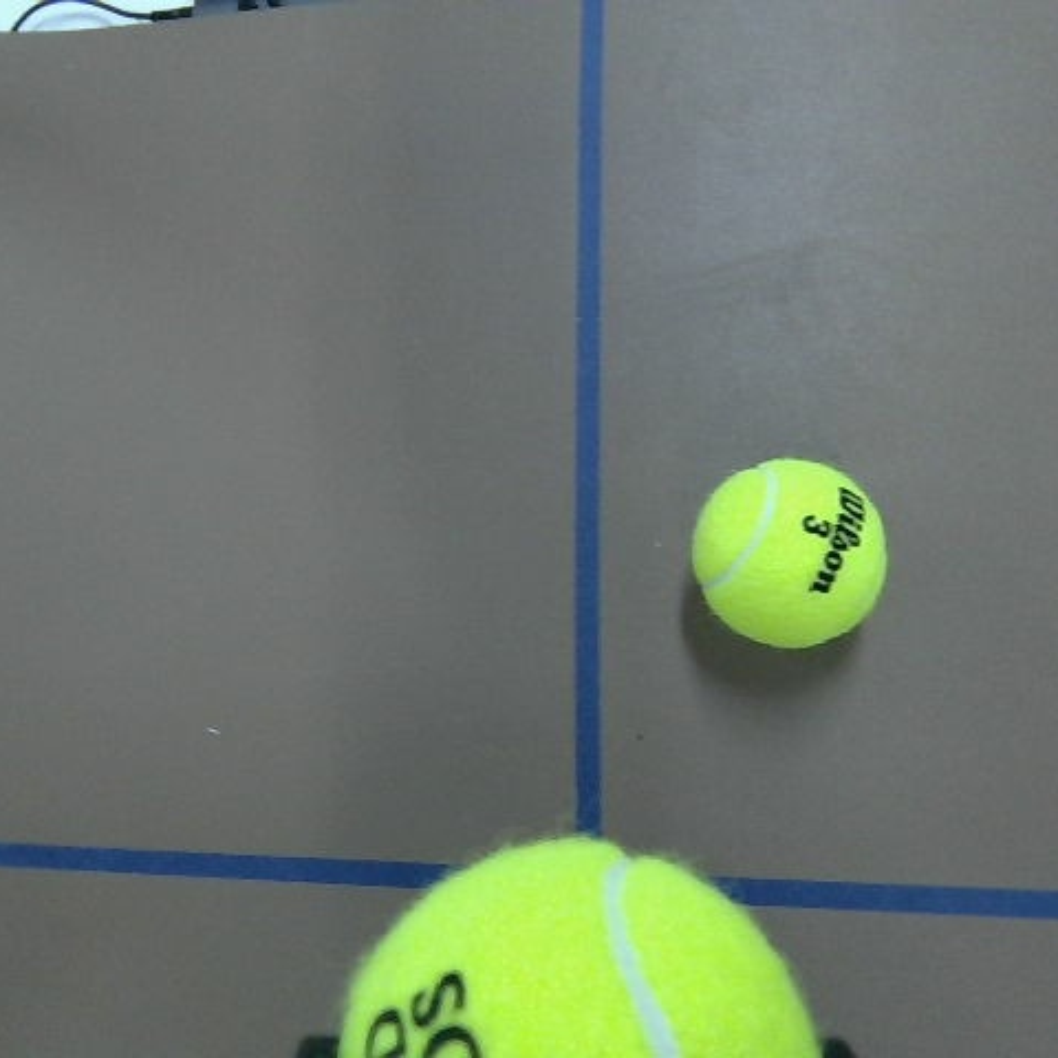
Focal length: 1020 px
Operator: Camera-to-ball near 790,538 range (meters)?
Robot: 0.347 m.
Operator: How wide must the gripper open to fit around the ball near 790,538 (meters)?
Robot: 0.066 m.
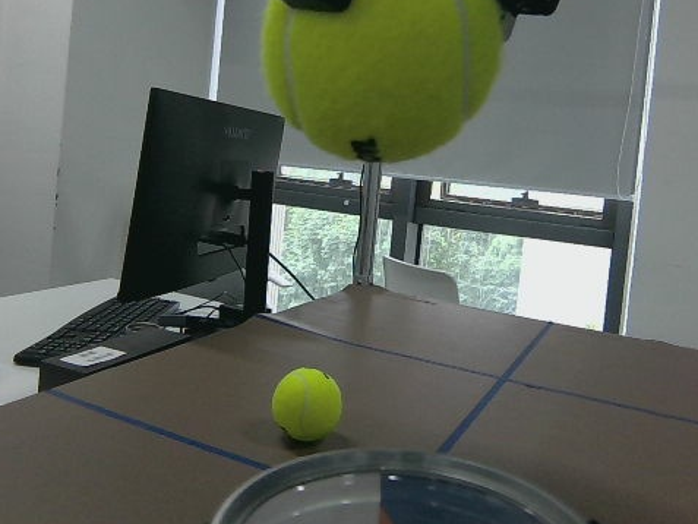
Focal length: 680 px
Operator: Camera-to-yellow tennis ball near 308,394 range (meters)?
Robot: 0.642 m.
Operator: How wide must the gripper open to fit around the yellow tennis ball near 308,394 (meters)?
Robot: 0.068 m.
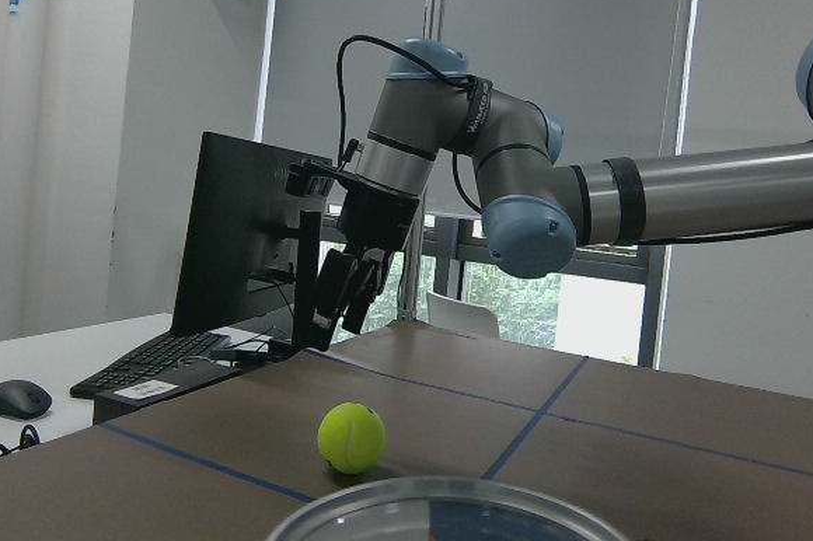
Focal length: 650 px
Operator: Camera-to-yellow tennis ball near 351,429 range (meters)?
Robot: 0.636 m.
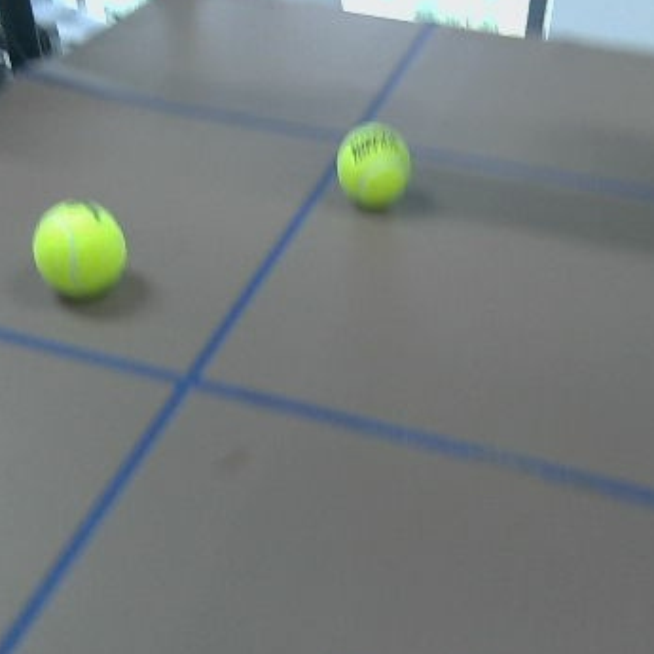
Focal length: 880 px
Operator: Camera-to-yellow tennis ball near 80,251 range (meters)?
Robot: 0.624 m.
